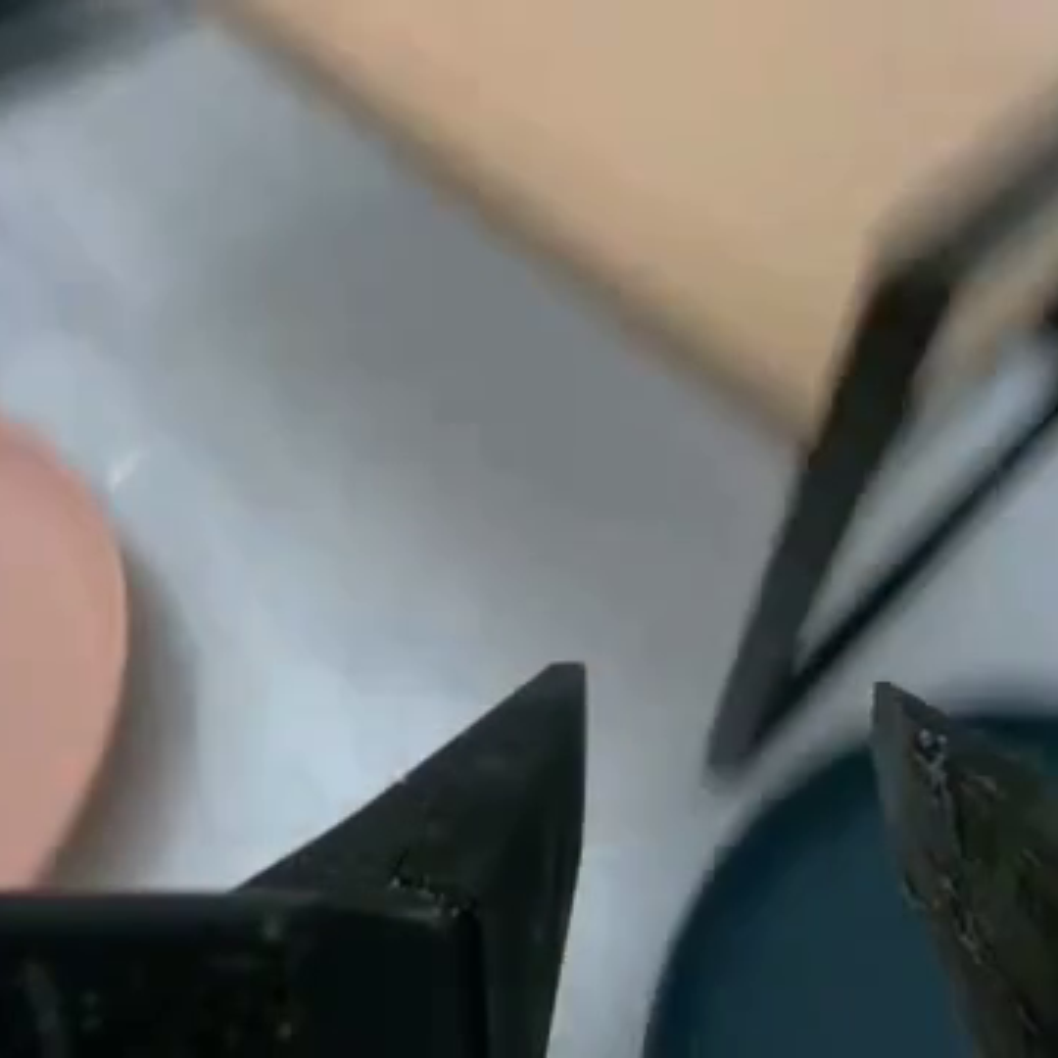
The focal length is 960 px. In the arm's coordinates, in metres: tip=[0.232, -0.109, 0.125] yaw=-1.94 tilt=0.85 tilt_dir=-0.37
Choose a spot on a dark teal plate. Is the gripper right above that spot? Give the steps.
Dark teal plate: at (812, 927)
Spot straight below the gripper: (664, 880)
Error right in the image ≈ 0.035 m
Error up in the image ≈ -0.010 m
Image right, in the arm's axes = (cos(yaw), sin(yaw)) = (cos(-1.94), sin(-1.94)) = (-0.361, -0.933)
Image up, in the arm's axes = (-sin(yaw), cos(yaw)) = (0.933, -0.361)
Move = error right × image right + error up × image up = 0.035 × (-0.361, -0.933) + (-0.010) × (0.933, -0.361) = (-0.022, -0.029) m
Target = tip + move = (0.232, -0.109) + (-0.022, -0.029) = (0.210, -0.138) m
Distance to move = √((-0.022)² + (-0.029)²) = 0.036 m
Lined up (within 0.02 m)? 0.036 ≥ 0.02, so no
